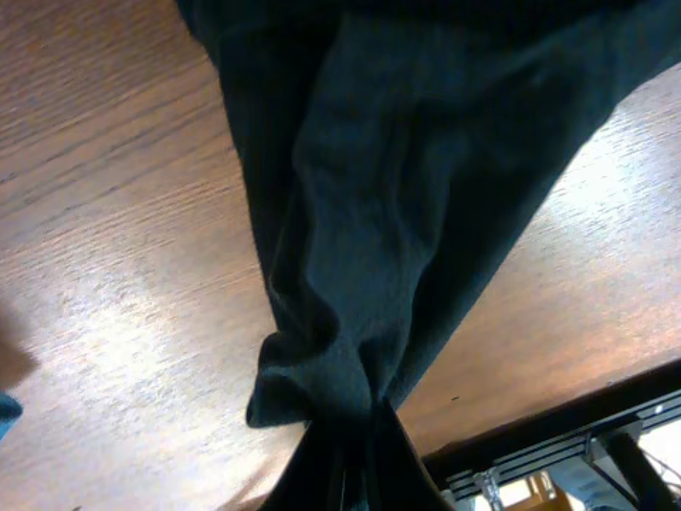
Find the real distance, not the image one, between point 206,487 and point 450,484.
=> 198 mm
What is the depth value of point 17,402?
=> 239 mm
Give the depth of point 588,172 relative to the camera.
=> 229 mm
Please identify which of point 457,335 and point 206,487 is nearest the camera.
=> point 457,335
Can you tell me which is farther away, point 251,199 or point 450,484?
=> point 450,484
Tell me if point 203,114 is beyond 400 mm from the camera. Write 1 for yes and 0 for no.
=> 0
